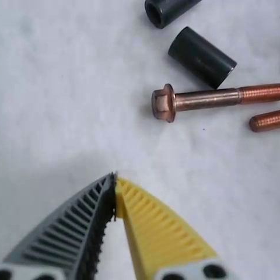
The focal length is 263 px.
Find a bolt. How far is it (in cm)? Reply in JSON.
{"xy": [214, 99], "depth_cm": 13.9}
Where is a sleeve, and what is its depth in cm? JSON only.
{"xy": [202, 49], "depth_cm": 14.0}
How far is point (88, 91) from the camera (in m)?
0.151
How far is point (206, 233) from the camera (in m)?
0.140
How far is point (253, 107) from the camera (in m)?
0.149
